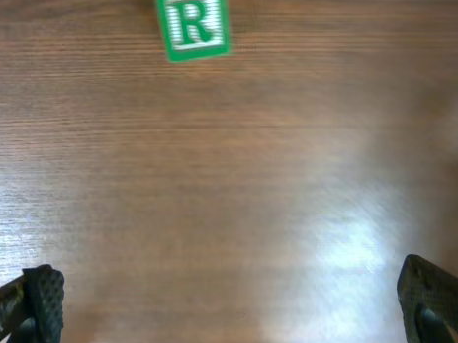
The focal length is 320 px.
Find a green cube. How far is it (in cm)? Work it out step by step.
Position in the image: (193, 10)
Endpoints: (161, 29), (229, 18)
Apparent size = sqrt((229 - 161)**2 + (29 - 18)**2) = 69 px
Physical size ~ 3.7 cm
Distance = focal length * physical size / apparent size = 320 * 3.7 / 69 = 17.2 cm
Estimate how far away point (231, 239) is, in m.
0.233
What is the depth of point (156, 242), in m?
0.231
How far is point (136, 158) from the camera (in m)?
0.206
